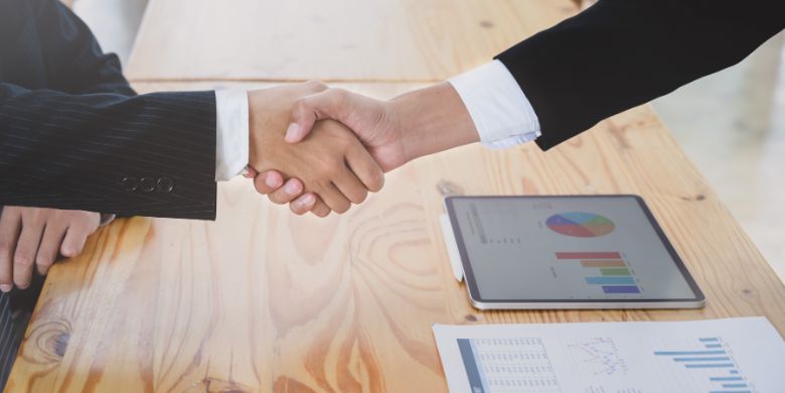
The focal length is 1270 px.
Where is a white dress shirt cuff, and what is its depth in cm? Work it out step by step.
Position in the image: (497, 106)
Edges: (470, 71), (524, 141)
Apparent span = √((524 − 470)² + (141 − 71)²) = 88 px
Physical span ≈ 9.5 cm
Distance from the camera = focal length × physical span / apparent span = 1270 × 9.5 / 88 = 137.1 cm
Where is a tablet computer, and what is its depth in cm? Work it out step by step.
Position in the image: (568, 254)
Edges: (455, 238), (688, 272)
Apparent span = √((688 − 455)² + (272 − 238)²) = 235 px
Physical span ≈ 22.8 cm
Distance from the camera = focal length × physical span / apparent span = 1270 × 22.8 / 235 = 123.2 cm
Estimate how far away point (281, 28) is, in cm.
173.5
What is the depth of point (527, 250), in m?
1.24
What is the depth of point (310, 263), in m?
1.24
